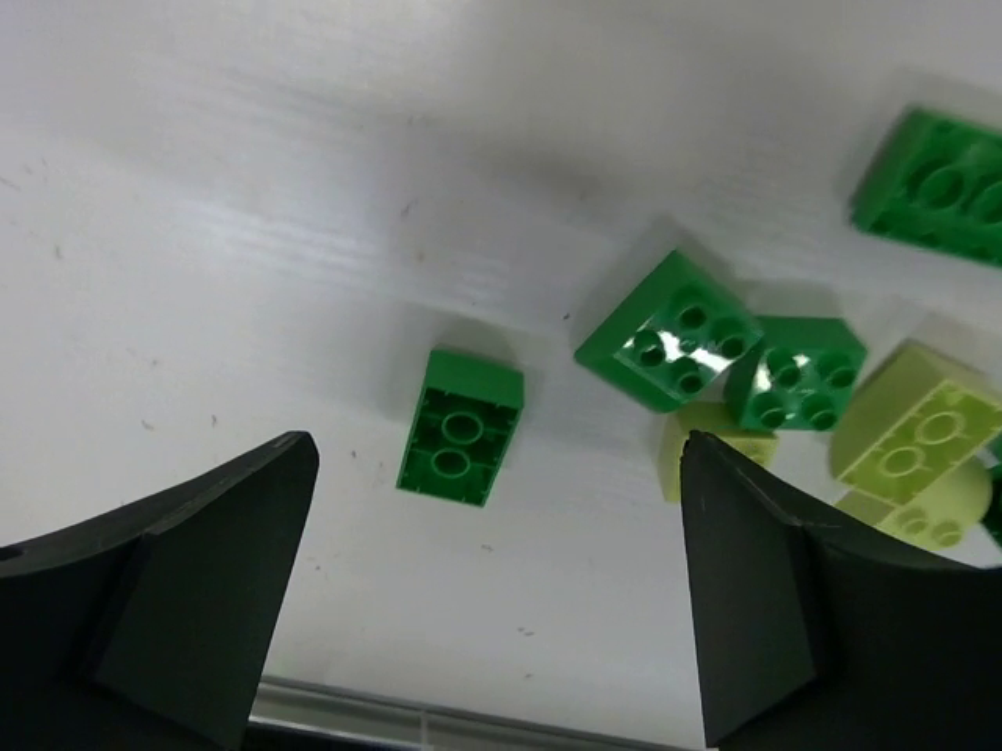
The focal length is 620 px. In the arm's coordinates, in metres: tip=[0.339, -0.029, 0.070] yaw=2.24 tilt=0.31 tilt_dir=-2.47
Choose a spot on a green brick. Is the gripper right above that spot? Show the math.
Green brick: pixel (472, 402)
Going straight down, the gripper lands at: (483, 331)
Offset right in the image ≈ -0.004 m
Offset up in the image ≈ -0.016 m
Image right, in the arm's axes = (cos(yaw), sin(yaw)) = (cos(2.24), sin(2.24)) = (-0.620, 0.784)
Image up, in the arm's axes = (-sin(yaw), cos(yaw)) = (-0.784, -0.620)
Move = offset right × image right + offset up × image up = -0.004 × (-0.620, 0.784) + (-0.016) × (-0.784, -0.620) = (0.015, 0.007) m
Target = tip + move = (0.339, -0.029) + (0.015, 0.007) = (0.354, -0.022) m
Length of the move = √(0.015² + 0.007²) = 0.017 m
Lined up (within 0.02 m)? 0.017 < 0.02, so yes
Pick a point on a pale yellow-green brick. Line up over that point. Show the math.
Pale yellow-green brick: pixel (700, 415)
Going straight down, the gripper lands at: (483, 331)
Offset right in the image ≈ 0.073 m
Offset up in the image ≈ -0.027 m
Image right, in the arm's axes = (cos(yaw), sin(yaw)) = (cos(2.24), sin(2.24)) = (-0.620, 0.784)
Image up, in the arm's axes = (-sin(yaw), cos(yaw)) = (-0.784, -0.620)
Move = offset right × image right + offset up × image up = 0.073 × (-0.620, 0.784) + (-0.027) × (-0.784, -0.620) = (-0.024, 0.074) m
Target = tip + move = (0.339, -0.029) + (-0.024, 0.074) = (0.315, 0.045) m
Length of the move = √((-0.024)² + 0.074²) = 0.078 m
Lined up to begin with (within 0.02 m)? 0.078 ≥ 0.02, so no
